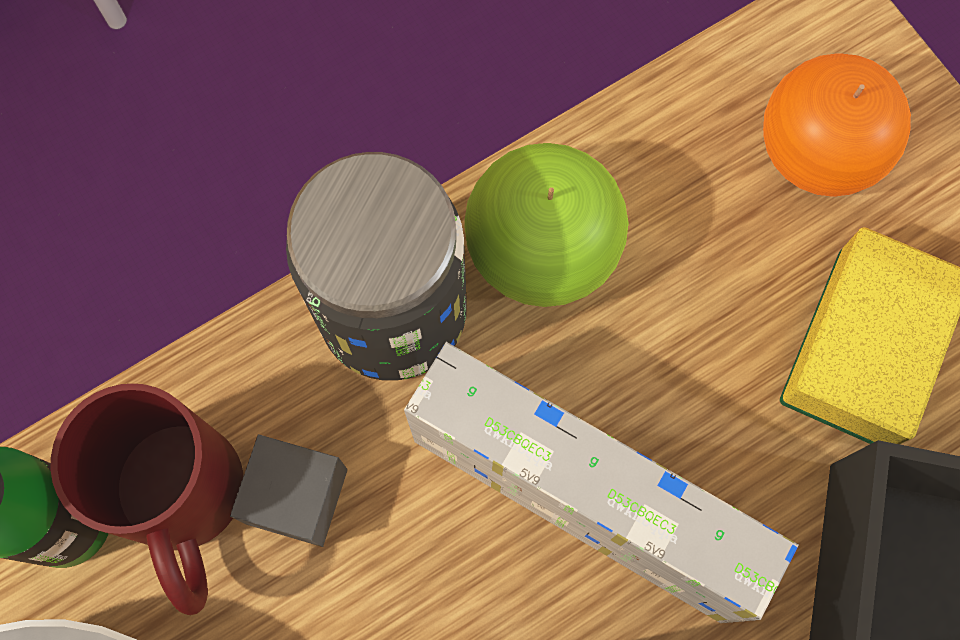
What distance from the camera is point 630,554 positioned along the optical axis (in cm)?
53.7

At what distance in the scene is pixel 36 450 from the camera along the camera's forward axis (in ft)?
1.984

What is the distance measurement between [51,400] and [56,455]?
1138 mm

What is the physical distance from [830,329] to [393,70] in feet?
4.010

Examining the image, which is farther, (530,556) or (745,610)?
(530,556)

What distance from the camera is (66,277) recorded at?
162.3 centimetres

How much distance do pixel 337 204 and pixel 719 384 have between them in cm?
23.3

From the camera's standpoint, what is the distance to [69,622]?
0.520 meters

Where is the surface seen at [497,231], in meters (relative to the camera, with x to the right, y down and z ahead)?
(0.008, -0.043, 0.565)

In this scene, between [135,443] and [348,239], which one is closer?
[348,239]

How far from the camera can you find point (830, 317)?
0.584 metres

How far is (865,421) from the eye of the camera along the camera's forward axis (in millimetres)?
574

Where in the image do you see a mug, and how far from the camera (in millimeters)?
(143, 474), 597 millimeters

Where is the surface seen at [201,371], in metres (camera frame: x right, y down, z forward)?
(-0.147, 0.027, 0.616)

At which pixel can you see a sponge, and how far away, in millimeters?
(876,340), 580 millimeters

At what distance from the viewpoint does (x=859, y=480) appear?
0.546 m

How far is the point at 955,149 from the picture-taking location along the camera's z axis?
649 mm

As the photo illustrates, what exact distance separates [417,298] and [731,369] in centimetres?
20.2
